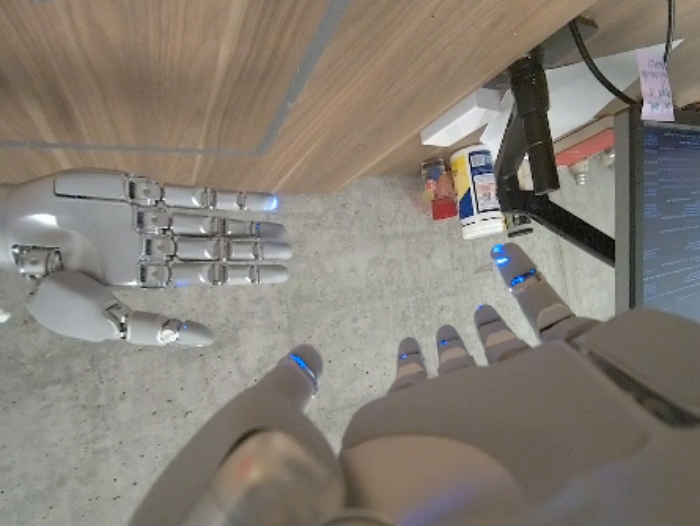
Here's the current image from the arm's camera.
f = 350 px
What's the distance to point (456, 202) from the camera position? about 0.963 metres
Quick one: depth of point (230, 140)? about 0.552 metres
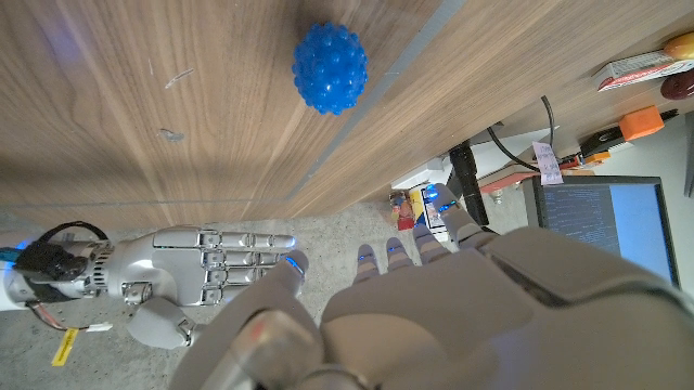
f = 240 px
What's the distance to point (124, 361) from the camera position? about 0.571 metres
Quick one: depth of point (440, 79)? about 0.282 metres
